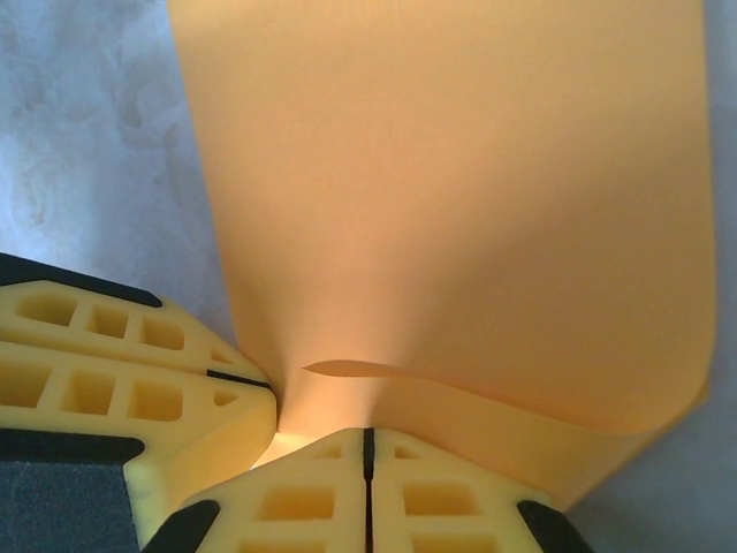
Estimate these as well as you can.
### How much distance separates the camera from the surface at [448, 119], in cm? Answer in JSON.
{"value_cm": 7.8}

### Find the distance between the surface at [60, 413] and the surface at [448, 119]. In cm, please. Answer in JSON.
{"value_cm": 8.3}

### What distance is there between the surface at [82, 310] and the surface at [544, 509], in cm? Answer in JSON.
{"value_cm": 9.8}

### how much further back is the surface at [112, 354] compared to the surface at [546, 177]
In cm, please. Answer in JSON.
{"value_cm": 2.5}

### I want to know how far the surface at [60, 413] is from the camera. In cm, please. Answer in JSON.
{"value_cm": 7.6}

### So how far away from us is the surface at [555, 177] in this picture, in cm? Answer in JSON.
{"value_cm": 6.9}

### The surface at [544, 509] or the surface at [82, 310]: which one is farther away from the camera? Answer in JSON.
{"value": "surface at [82, 310]"}

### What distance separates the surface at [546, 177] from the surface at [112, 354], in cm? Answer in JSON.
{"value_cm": 9.1}

